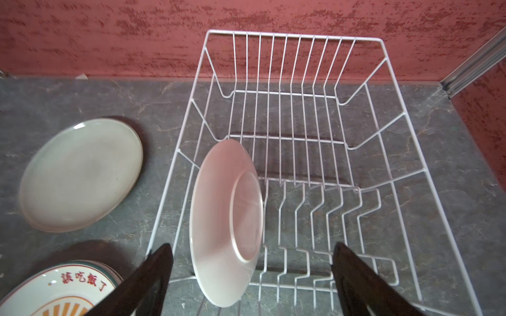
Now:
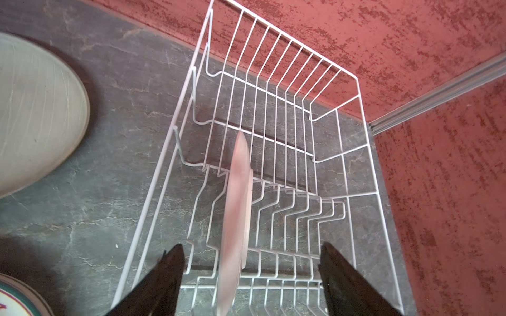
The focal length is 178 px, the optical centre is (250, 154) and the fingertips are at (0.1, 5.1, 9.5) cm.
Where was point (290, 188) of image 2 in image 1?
[316, 183]
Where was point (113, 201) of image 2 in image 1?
[163, 213]
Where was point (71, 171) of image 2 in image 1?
[138, 196]
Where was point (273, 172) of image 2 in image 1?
[294, 170]
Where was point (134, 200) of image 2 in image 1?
[177, 211]
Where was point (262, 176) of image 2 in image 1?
[282, 175]
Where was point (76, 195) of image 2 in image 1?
[141, 212]
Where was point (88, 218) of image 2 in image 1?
[149, 227]
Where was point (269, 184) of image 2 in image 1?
[291, 183]
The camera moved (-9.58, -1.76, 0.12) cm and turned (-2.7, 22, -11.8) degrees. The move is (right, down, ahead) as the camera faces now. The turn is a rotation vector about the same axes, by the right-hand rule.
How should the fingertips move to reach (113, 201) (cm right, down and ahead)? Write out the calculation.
Same point in image 1: (163, 213)
Lens distortion: small
Without the rotation = (163, 213) rotated by (2.7, -22, 11.8) degrees = (40, 189)
Disparity in x = 40 − 113 = -73 px
Pixels from centre = 40 − 250 = -210 px
Depth = (focal length × move right − pixels from centre × move ahead) ÷ disparity = (178 × (-9.58) − (-210) × 0.12) ÷ (-73) = (-1705.24 − (-25.2)) ÷ (-73) = -1680.04 ÷ (-73) = 23.0 cm
Right of the camera ≈ -17.8 cm
Down from the camera ≈ 5.6 cm
Offset = (right, down, depth) − fingertips = (-17.8, 5.6, 23.0) − (0.1, 5.1, 9.5) = (-17.9, 0.5, 13.5) cm
Would the fingertips close on that exact spot? no
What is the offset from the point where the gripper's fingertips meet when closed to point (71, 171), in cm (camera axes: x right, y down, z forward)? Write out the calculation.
Same point in image 1: (138, 196)
Lens distortion: small
Without the rotation = (138, 196) rotated by (2.7, -22, 11.8) degrees = (-4, 161)
Disparity in x = -4 − 71 = -75 px
Pixels from centre = -4 − 250 = -254 px
Depth = (focal length × move right − pixels from centre × move ahead) ÷ disparity = (178 × (-9.58) − (-254) × 0.12) ÷ (-75) = (-1705.24 − (-30.48)) ÷ (-75) = -1674.76 ÷ (-75) = 22.3 cm
Right of the camera ≈ -22.5 cm
Down from the camera ≈ 2.0 cm
Offset = (right, down, depth) − fingertips = (-22.5, 2.0, 22.3) − (0.1, 5.1, 9.5) = (-22.6, -3.1, 12.8) cm
Would the fingertips close on that exact spot? no
